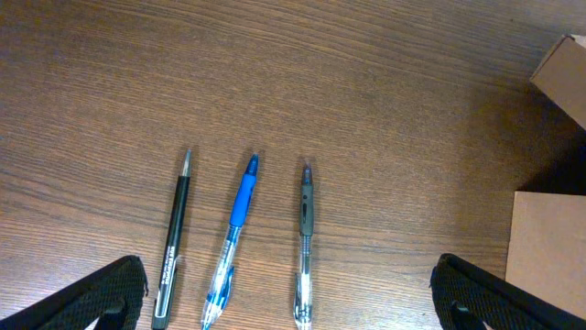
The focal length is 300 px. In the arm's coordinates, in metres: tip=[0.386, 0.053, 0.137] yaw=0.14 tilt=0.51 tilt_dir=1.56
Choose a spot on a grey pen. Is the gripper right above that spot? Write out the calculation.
Grey pen: at (302, 303)
Where the gripper would land: (277, 216)
Gap right in the picture ≈ 0.020 m
Gap up in the picture ≈ -0.068 m
Picture right, in the arm's axes = (cos(yaw), sin(yaw)) = (cos(0.14), sin(0.14)) = (0.990, 0.140)
Picture up, in the arm's axes = (-sin(yaw), cos(yaw)) = (-0.140, 0.990)
Move = gap right * picture right + gap up * picture up = 0.020 * (0.990, 0.140) + (-0.068) * (-0.140, 0.990) = (0.029, -0.065) m
Target = tip + move = (0.386, 0.053) + (0.029, -0.065) = (0.415, -0.012) m
Distance to move = sqrt(0.029^2 + (-0.065)^2) = 0.071 m
Lined up (within 0.02 m)? 0.071 >= 0.02, so no
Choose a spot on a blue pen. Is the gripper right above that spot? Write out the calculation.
Blue pen: at (218, 293)
Where the gripper would land: (277, 216)
Gap right in the picture ≈ -0.046 m
Gap up in the picture ≈ -0.058 m
Picture right, in the arm's axes = (cos(yaw), sin(yaw)) = (cos(0.14), sin(0.14)) = (0.990, 0.140)
Picture up, in the arm's axes = (-sin(yaw), cos(yaw)) = (-0.140, 0.990)
Move = gap right * picture right + gap up * picture up = -0.046 * (0.990, 0.140) + (-0.058) * (-0.140, 0.990) = (-0.037, -0.064) m
Target = tip + move = (0.386, 0.053) + (-0.037, -0.064) = (0.349, -0.011) m
Distance to move = sqrt((-0.037)^2 + (-0.064)^2) = 0.074 m
Lined up (within 0.02 m)? 0.074 >= 0.02, so no
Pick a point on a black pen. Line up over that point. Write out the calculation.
Black pen: at (161, 313)
Where the gripper would land: (277, 216)
Gap right in the picture ≈ -0.087 m
Gap up in the picture ≈ -0.071 m
Picture right, in the arm's axes = (cos(yaw), sin(yaw)) = (cos(0.14), sin(0.14)) = (0.990, 0.140)
Picture up, in the arm's axes = (-sin(yaw), cos(yaw)) = (-0.140, 0.990)
Move = gap right * picture right + gap up * picture up = -0.087 * (0.990, 0.140) + (-0.071) * (-0.140, 0.990) = (-0.076, -0.082) m
Target = tip + move = (0.386, 0.053) + (-0.076, -0.082) = (0.310, -0.029) m
Distance to move = sqrt((-0.076)^2 + (-0.082)^2) = 0.112 m
Lined up to begin with (within 0.02 m)? 0.112 >= 0.02, so no
